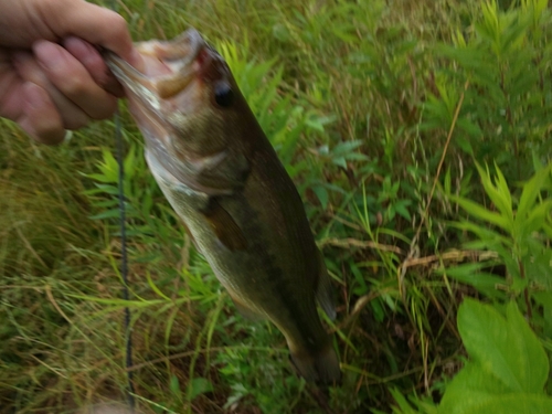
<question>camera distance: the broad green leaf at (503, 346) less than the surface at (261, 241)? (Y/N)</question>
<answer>Y</answer>
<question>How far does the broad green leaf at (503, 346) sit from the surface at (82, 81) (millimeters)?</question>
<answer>542 mm</answer>
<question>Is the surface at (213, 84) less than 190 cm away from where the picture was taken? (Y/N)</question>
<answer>Y</answer>
